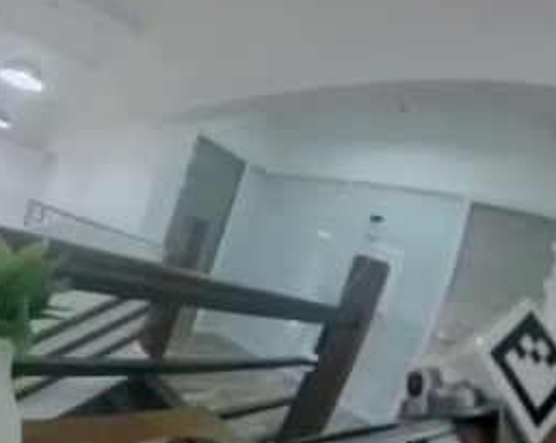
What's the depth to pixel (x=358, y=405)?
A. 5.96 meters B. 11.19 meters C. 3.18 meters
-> C
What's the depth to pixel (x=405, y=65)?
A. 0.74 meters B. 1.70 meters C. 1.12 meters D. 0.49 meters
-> B
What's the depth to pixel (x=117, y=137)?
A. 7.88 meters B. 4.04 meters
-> B
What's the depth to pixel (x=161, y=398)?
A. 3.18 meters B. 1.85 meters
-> B
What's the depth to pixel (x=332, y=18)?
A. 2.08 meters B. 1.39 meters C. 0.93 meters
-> A
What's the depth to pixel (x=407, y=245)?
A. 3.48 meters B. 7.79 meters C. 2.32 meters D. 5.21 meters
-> A
